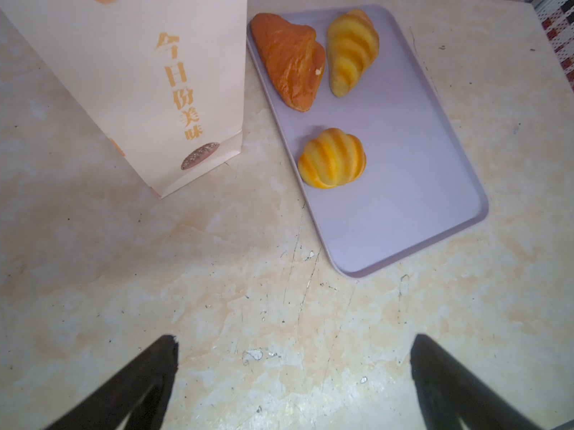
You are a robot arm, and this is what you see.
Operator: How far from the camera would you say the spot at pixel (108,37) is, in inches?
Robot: 4.7 in
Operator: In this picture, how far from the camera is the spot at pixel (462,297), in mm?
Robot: 318 mm
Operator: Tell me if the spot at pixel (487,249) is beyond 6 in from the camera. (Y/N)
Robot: Y
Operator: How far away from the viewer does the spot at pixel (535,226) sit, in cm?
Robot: 37.1 cm
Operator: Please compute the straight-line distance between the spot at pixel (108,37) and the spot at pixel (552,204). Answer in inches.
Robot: 23.4 in
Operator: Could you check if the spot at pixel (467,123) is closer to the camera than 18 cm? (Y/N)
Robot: N
